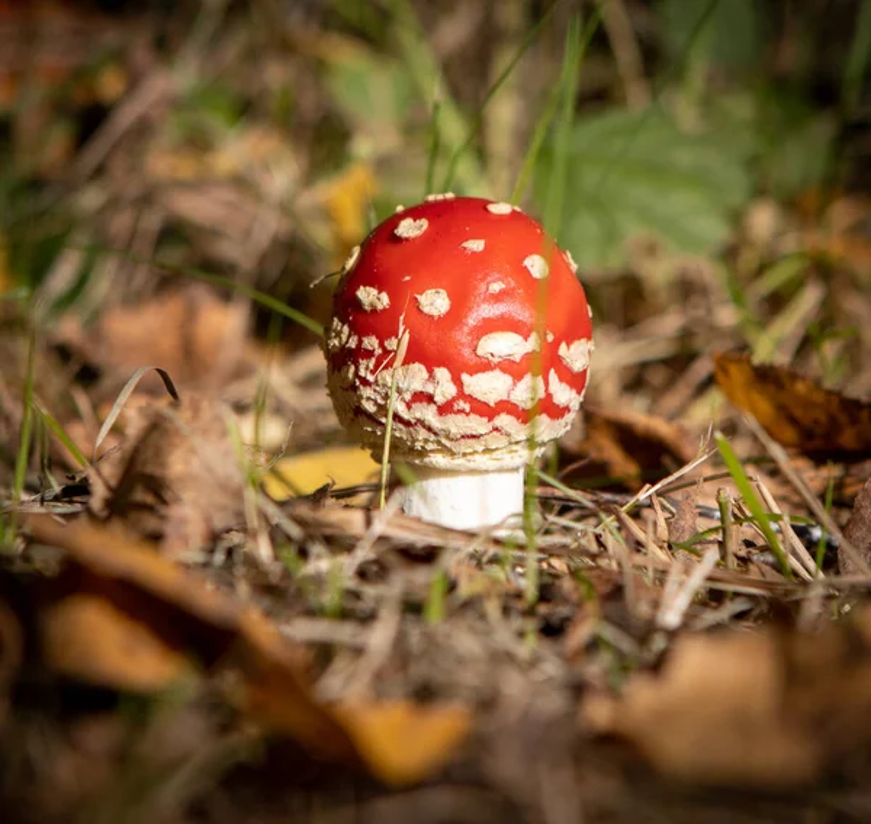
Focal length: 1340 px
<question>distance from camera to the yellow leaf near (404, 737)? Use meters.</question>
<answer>approximately 0.206 m</answer>
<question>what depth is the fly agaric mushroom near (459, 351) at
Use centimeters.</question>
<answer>approximately 27.5 cm</answer>
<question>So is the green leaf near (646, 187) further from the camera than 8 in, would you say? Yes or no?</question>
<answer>yes</answer>
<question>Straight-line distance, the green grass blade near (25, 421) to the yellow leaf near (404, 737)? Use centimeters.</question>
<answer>approximately 10.8 cm</answer>
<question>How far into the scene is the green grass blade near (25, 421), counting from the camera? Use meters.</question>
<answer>approximately 0.266 m</answer>
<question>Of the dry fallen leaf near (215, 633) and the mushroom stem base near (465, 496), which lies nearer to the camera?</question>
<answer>the dry fallen leaf</answer>
